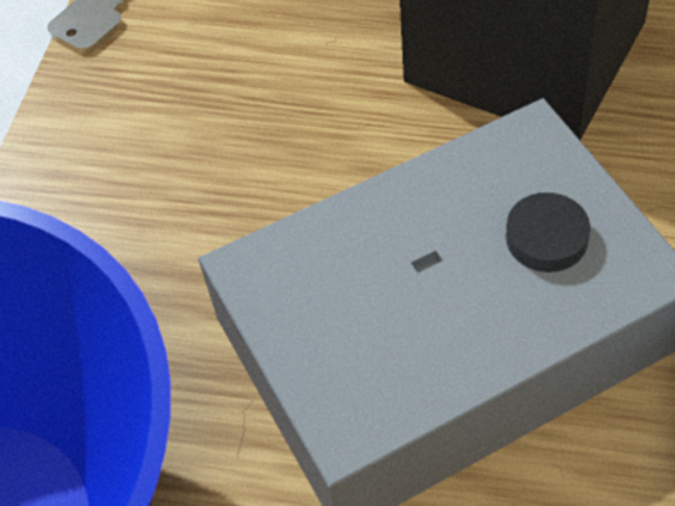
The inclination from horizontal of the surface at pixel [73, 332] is 65°.
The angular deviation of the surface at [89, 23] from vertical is 90°.
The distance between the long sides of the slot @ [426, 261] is 0.4 cm.
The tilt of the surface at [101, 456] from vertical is 29°.
